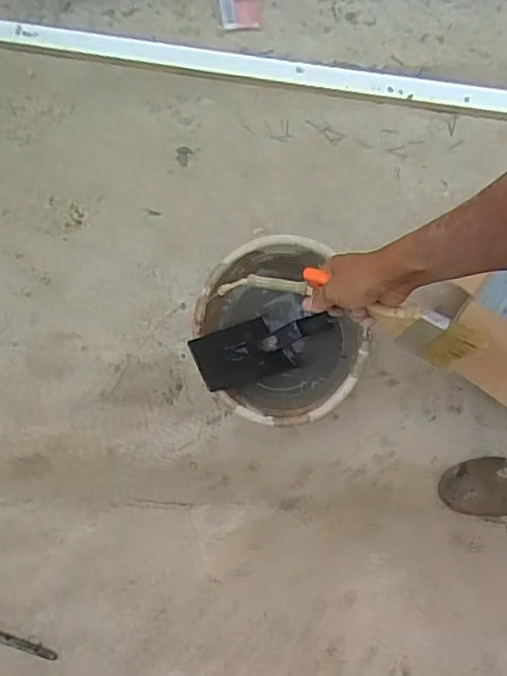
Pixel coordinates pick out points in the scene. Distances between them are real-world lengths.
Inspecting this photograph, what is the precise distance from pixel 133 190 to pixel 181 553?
761 mm

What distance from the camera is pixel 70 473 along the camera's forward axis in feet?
3.330

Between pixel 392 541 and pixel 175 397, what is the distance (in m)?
0.491

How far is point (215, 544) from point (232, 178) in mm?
759

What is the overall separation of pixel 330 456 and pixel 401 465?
5.15 inches

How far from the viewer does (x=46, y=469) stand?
1019 millimetres

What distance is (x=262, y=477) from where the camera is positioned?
38.66 inches

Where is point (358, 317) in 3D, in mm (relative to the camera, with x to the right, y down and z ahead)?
(123, -15, 641)

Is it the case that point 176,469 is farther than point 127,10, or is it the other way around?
point 127,10

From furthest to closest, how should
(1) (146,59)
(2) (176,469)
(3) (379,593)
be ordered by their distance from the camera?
(1) (146,59), (2) (176,469), (3) (379,593)

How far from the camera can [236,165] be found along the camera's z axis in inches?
49.17

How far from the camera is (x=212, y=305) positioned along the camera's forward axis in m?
0.898

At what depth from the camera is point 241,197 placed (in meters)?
1.212

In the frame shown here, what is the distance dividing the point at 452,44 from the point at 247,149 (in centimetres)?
50.5

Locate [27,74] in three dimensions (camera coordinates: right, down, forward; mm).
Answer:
(-485, -543, 1341)

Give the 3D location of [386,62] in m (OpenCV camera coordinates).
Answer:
(0.298, -0.578, 1.317)

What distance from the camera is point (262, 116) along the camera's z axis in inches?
49.73

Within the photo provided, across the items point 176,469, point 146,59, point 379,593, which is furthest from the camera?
point 146,59

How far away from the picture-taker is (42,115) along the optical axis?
1311mm

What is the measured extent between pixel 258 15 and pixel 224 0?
0.082 metres

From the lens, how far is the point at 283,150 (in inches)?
48.77

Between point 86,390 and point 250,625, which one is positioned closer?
point 250,625

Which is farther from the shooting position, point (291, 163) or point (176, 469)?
point (291, 163)
